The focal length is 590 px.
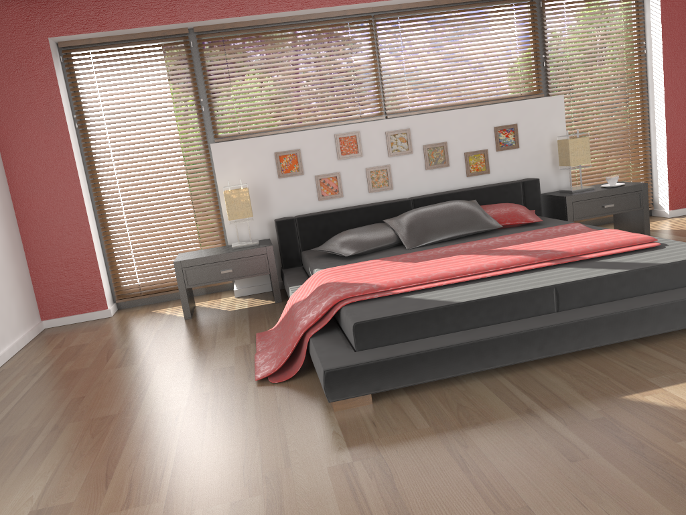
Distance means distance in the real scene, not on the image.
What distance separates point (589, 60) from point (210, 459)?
4.72 meters

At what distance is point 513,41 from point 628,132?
1.35 m

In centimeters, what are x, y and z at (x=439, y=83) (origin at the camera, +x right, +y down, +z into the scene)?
(82, -147, 501)

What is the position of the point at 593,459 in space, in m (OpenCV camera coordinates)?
(0.77, 0.62, 1.82)

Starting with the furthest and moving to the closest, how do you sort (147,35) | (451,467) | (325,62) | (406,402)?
(325,62), (147,35), (406,402), (451,467)

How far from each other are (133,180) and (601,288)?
3.55m

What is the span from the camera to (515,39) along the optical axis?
5050 millimetres

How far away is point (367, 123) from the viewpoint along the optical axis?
15.3ft

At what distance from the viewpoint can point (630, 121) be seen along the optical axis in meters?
5.34

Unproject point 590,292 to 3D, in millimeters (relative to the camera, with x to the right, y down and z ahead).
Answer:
(1108, 157, 2659)

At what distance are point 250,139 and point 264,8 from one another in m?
1.00

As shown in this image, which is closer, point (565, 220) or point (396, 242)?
point (396, 242)

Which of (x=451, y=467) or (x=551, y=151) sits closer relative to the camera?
(x=451, y=467)

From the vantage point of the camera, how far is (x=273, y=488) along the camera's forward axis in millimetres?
1908

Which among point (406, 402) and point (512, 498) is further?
point (406, 402)

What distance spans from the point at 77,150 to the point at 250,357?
244cm

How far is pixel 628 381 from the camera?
2296mm

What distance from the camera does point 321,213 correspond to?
14.9ft

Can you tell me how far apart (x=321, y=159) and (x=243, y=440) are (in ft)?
9.19

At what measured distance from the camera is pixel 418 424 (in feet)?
7.19

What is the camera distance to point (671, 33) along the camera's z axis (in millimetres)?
5098

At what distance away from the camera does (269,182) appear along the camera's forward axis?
4608 millimetres

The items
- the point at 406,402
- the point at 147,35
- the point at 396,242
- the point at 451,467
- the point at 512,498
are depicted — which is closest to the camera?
the point at 512,498
